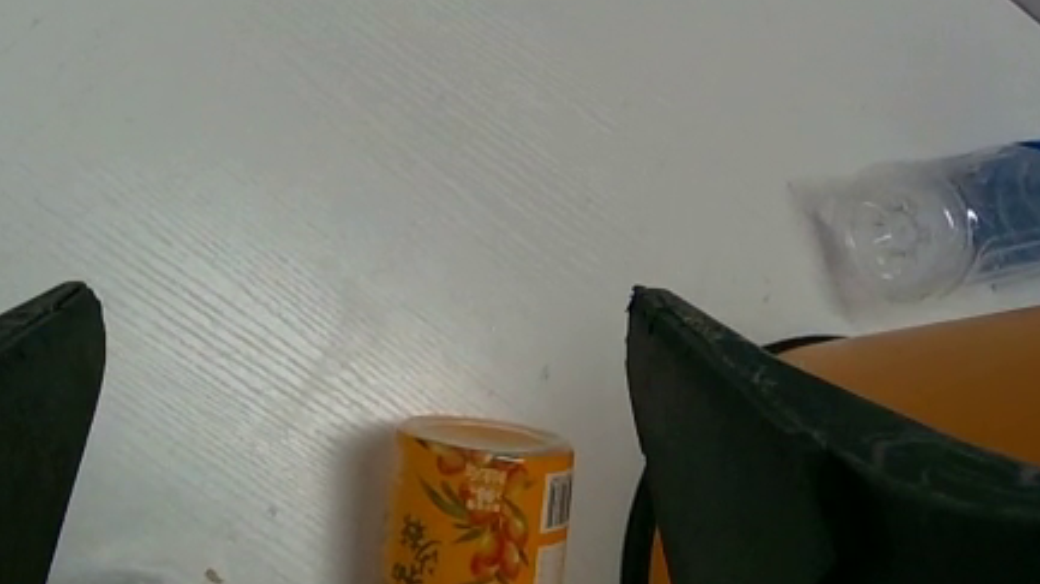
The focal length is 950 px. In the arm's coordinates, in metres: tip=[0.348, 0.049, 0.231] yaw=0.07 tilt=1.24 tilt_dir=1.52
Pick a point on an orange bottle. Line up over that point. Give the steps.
Orange bottle: pixel (486, 486)
Where the gripper would land: (187, 431)
Offset right in the image ≈ 0.085 m
Offset up in the image ≈ -0.021 m
Image right, in the arm's axes = (cos(yaw), sin(yaw)) = (cos(0.07), sin(0.07)) = (0.998, 0.070)
Image up, in the arm's axes = (-sin(yaw), cos(yaw)) = (-0.070, 0.998)
Move = offset right * image right + offset up * image up = 0.085 * (0.998, 0.070) + (-0.021) * (-0.070, 0.998) = (0.086, -0.015) m
Goal = tip + move = (0.348, 0.049) + (0.086, -0.015) = (0.434, 0.034) m
Distance to move = sqrt(0.086^2 + (-0.015)^2) = 0.087 m
Lined up already (within 0.02 m)? 0.087 >= 0.02, so no
